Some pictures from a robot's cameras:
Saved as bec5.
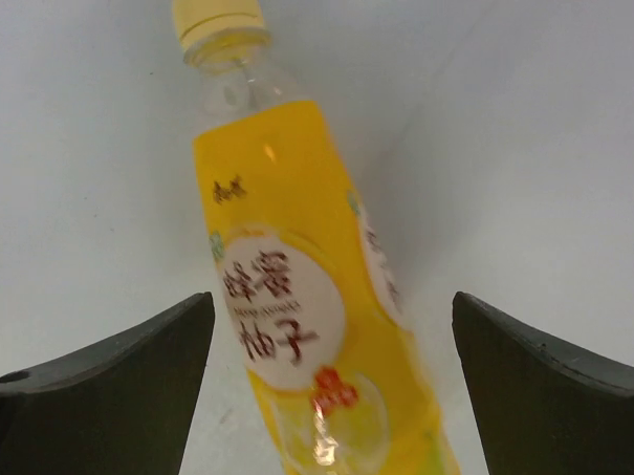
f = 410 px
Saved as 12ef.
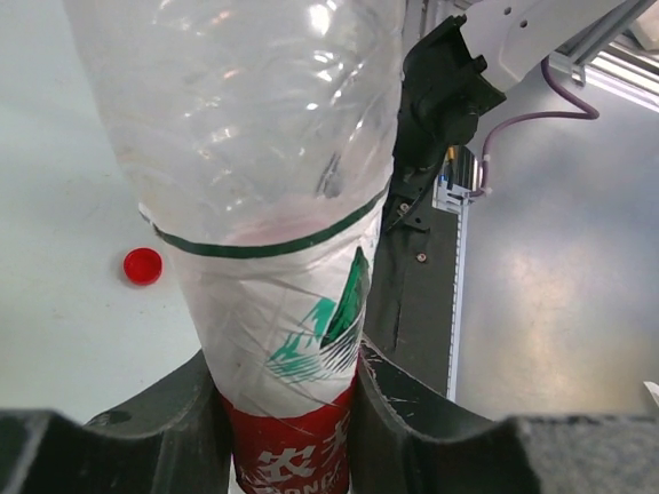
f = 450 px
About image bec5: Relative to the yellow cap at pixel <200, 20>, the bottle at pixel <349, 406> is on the right in the image.
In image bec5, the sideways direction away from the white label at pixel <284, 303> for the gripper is right.
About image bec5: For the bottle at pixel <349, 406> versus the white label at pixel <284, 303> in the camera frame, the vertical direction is down.
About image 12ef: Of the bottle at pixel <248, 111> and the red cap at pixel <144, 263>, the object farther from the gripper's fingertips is the red cap.
